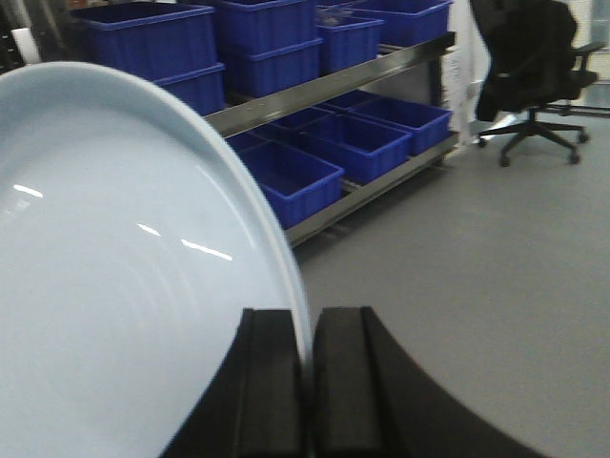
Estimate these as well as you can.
**hey which is further back, the surface at (522, 144) or the surface at (437, 243)**
The surface at (522, 144).

**hey which is further back, the surface at (582, 155) or the surface at (121, 229)**
The surface at (582, 155).

**hey which is further back, the surface at (143, 24) or the surface at (457, 323)**
The surface at (457, 323).

**In this photo, does the surface at (204, 50) lie less than 1 m from the point the shot was taken from?**
Nope.

